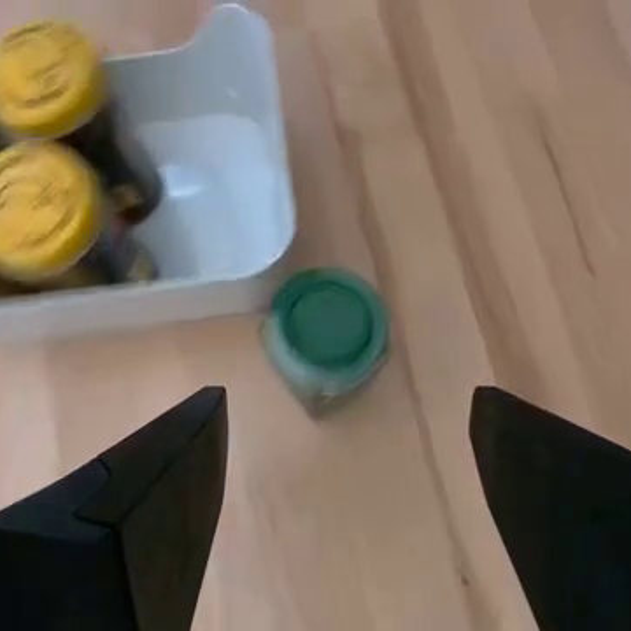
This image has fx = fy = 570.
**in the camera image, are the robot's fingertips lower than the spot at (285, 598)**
No.

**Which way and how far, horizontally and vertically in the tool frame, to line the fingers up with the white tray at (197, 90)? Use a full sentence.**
To line the gripper up with the white tray at (197, 90) in its own frame, it should move 0.068 meters to the left and 0.069 meters up.

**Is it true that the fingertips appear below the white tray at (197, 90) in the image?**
Yes.

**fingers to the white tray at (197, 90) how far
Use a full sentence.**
The white tray at (197, 90) lies roughly 0.266 meters from the fingertips.

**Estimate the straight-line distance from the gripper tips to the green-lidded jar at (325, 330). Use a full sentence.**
Distance from the claw tips to the green-lidded jar at (325, 330) is estimated at 0.093 meters.

